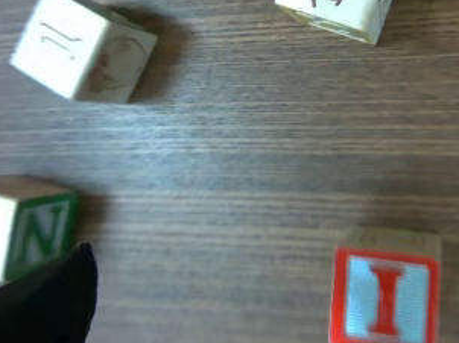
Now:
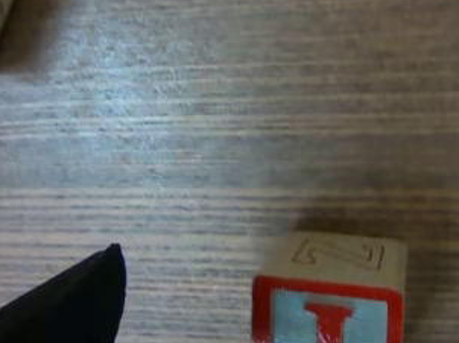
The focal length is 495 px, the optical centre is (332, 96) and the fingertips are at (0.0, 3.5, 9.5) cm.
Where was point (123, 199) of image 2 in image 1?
[227, 200]
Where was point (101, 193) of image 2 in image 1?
[210, 195]
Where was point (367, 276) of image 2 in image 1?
[413, 250]
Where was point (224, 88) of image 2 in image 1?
[306, 119]
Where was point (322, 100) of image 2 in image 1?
[379, 129]
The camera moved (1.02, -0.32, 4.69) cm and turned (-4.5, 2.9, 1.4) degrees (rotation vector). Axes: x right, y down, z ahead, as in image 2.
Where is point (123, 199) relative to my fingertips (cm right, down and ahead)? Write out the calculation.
Match in image 1: (227, 200)
Lens distortion: small
With the camera's turn undone = (227, 200) rotated by (4.5, -2.9, -1.4) degrees = (204, 164)
Parallax in x = 204 - 123 = 81 px
Pixels from centre = 204 - 332 = -128 px
Depth = (focal length · move right - pixels from centre · move ahead) / parallax = (495 · 1.02 - (-128) · 4.69) / 81 = (504.9 - (-600.32)) / 81 = 1105.22 / 81 = 13.6 cm
Right of the camera = (x - centre x) · depth / focal length = (123 - 332) · 13.6 / 495 = -5.7 cm
Down from the camera = (y - centre y) · depth / focal length = (199 - 96) · 13.6 / 495 = 2.8 cm
Offset = (right, down, depth) - fingertips = (-5.7, 2.8, 13.6) - (0.0, 3.5, 9.5) = (-5.7, -0.7, 4.1) cm
Between the fingers? no
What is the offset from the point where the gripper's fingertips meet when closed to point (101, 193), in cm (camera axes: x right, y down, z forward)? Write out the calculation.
Match in image 1: (210, 195)
Lens distortion: small
With the camera's turn undone = (210, 195) rotated by (4.5, -2.9, -1.4) degrees = (187, 159)
Parallax in x = 187 - 101 = 86 px
Pixels from centre = 187 - 332 = -145 px
Depth = (focal length · move right - pixels from centre · move ahead) / parallax = (495 · 1.02 - (-145) · 4.69) / 86 = (504.9 - (-680.05)) / 86 = 1184.95 / 86 = 13.8 cm
Right of the camera = (x - centre x) · depth / focal length = (101 - 332) · 13.8 / 495 = -6.4 cm
Down from the camera = (y - centre y) · depth / focal length = (193 - 96) · 13.8 / 495 = 2.7 cm
Offset = (right, down, depth) - fingertips = (-6.4, 2.7, 13.8) - (0.0, 3.5, 9.5) = (-6.4, -0.8, 4.3) cm
Between the fingers? no
